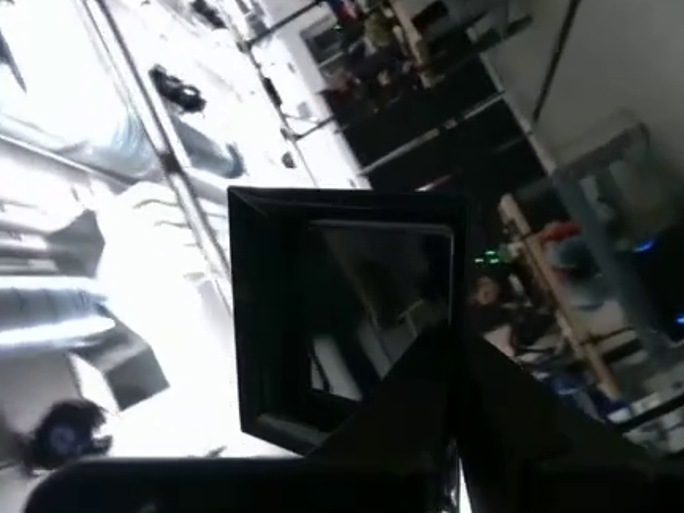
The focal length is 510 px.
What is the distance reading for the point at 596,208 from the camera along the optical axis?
2757 mm

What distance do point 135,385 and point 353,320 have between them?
250.6 cm

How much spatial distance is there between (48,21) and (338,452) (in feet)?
12.372

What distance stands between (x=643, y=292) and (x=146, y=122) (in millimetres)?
2900

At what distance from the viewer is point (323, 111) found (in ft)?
13.571

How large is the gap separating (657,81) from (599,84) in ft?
1.977

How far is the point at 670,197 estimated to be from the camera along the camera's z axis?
8.405 ft

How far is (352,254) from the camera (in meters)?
0.110

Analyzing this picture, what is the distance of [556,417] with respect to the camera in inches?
2.53

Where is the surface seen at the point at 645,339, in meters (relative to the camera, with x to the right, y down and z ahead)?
(1.551, 0.426, 2.430)

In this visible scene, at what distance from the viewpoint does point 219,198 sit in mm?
3839

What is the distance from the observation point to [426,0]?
308.9 cm

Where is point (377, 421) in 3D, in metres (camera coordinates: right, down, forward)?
(0.005, 0.021, 0.065)

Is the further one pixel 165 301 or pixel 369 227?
pixel 165 301

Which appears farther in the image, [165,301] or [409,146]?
[409,146]

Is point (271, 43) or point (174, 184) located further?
point (271, 43)

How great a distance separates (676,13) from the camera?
1806 mm

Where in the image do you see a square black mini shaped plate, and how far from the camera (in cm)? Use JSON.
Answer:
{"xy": [328, 307], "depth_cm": 11.5}
